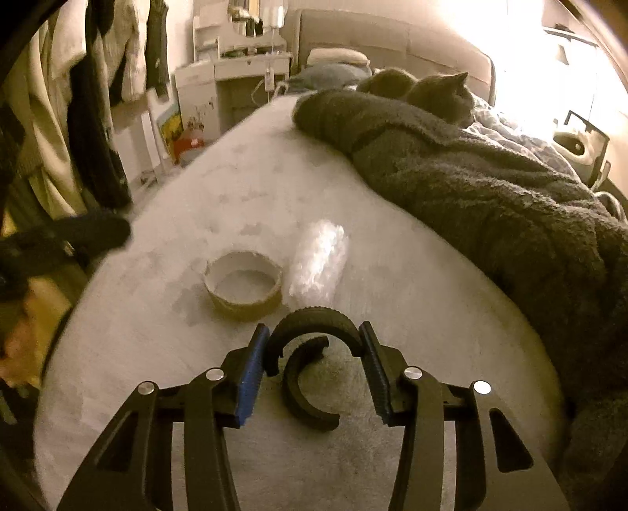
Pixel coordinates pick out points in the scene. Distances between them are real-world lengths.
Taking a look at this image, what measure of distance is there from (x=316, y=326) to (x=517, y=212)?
6.93 inches

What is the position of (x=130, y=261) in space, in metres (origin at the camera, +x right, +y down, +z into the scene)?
(-0.171, -0.003, 0.178)

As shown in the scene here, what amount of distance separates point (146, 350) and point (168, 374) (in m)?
0.026

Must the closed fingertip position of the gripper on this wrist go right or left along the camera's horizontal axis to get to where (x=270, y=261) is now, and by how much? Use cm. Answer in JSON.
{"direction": "left", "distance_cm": 3.0}

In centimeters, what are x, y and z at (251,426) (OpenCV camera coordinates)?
(-3.2, 8.2, 9.9)

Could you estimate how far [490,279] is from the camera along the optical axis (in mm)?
167

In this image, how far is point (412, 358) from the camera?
0.416ft

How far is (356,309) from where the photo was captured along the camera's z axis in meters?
0.152

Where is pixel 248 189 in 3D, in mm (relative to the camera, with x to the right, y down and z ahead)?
(-74, -85, 259)

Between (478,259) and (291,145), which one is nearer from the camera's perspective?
(478,259)

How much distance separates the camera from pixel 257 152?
345mm

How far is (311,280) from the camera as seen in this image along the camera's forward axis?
0.434 ft

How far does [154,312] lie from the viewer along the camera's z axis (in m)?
0.142

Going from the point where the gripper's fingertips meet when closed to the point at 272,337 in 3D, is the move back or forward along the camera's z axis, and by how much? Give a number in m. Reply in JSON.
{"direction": "back", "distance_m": 0.026}

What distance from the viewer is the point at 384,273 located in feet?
0.570

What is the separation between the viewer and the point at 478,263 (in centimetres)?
17.3

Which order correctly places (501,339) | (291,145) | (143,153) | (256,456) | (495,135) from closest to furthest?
1. (256,456)
2. (501,339)
3. (291,145)
4. (495,135)
5. (143,153)

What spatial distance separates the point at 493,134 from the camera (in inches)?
28.09

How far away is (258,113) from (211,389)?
27.26 inches

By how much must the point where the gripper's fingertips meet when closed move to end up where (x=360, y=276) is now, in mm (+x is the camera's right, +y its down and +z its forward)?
(32, -28, 42)

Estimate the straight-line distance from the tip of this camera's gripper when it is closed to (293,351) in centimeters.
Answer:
1.8

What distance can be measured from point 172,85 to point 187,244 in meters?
1.649

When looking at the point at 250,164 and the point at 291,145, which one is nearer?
the point at 250,164

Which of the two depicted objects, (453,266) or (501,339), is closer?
(501,339)

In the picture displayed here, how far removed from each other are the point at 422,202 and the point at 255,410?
0.219 metres

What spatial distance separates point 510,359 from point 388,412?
12.9 cm

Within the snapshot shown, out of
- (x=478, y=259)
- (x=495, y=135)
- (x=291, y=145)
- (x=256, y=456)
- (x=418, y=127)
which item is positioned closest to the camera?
(x=256, y=456)
